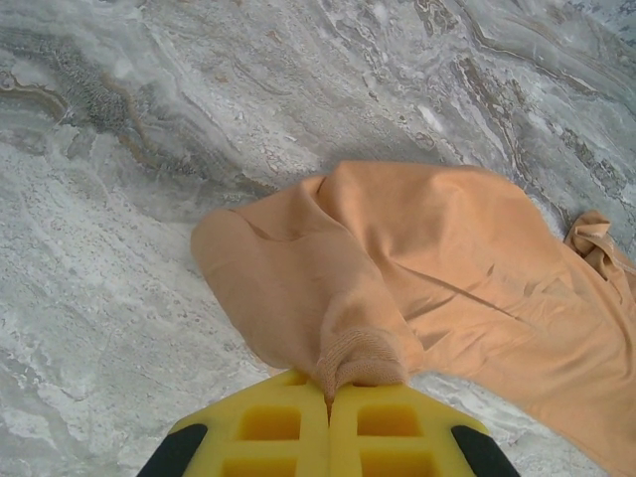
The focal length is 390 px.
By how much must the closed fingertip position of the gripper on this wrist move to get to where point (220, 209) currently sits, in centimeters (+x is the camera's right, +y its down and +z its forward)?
(-7.1, -5.5, 17.2)

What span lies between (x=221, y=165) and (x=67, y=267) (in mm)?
116

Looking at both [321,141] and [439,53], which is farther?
[439,53]

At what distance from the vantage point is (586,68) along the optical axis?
1.618 feet

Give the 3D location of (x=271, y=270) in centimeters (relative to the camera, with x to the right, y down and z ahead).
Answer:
(-2.9, 1.8, 22.1)

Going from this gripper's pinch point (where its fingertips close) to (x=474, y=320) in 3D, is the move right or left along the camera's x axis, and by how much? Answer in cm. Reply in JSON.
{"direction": "right", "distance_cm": 11.6}

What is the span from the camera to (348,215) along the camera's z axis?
27.3cm

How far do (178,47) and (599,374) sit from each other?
0.455 meters

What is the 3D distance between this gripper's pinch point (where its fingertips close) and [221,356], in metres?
0.182

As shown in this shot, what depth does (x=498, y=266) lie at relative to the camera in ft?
1.022

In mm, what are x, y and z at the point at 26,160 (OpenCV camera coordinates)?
(-177, -47, 230)

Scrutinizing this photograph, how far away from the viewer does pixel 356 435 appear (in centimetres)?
6.2

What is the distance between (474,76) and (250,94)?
0.806 feet

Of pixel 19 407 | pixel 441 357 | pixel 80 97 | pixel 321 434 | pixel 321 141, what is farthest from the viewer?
pixel 321 141

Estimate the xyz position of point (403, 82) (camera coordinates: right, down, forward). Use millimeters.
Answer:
(75, -145, 362)

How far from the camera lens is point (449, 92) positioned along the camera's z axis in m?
0.384

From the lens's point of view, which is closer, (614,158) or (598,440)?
(598,440)

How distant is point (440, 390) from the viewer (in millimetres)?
320

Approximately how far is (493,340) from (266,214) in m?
0.207

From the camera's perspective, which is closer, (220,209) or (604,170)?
(220,209)

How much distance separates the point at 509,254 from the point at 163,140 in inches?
10.93

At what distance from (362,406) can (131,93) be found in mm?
267

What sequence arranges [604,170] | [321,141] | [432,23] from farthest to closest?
[604,170], [432,23], [321,141]

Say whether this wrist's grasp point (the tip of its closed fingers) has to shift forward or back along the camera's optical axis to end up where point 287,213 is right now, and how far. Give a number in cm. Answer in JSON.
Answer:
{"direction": "forward", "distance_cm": 17.4}

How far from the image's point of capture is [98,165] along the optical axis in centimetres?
24.6

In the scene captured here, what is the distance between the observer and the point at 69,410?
218 mm

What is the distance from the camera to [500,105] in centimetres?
41.2
